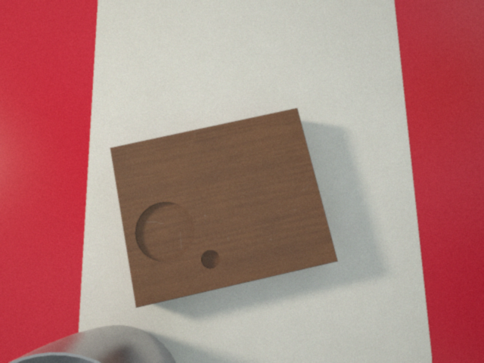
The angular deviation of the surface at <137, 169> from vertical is 90°.
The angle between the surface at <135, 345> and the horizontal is 86°.
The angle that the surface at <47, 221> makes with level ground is 0°.
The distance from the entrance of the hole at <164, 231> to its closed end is 0.003 m.
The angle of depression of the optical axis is 80°.
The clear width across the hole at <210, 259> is 0.013 m.
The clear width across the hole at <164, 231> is 0.043 m.
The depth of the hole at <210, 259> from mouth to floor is 0.005 m.
